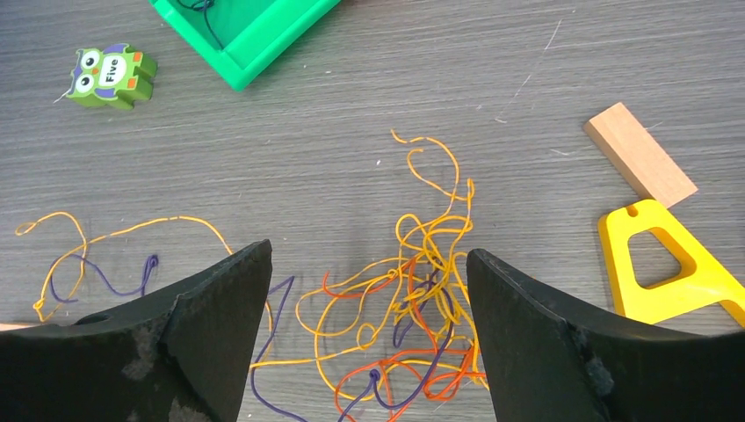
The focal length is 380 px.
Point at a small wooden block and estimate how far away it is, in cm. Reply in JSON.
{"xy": [640, 154], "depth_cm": 24.8}
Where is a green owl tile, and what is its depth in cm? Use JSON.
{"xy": [109, 74], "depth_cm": 32.7}
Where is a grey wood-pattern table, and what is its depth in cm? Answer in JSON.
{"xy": [351, 105], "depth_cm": 30.3}
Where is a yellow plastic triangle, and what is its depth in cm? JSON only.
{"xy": [617, 265], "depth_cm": 23.4}
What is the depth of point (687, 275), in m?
0.228
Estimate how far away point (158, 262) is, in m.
0.302
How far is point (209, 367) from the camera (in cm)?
9.6
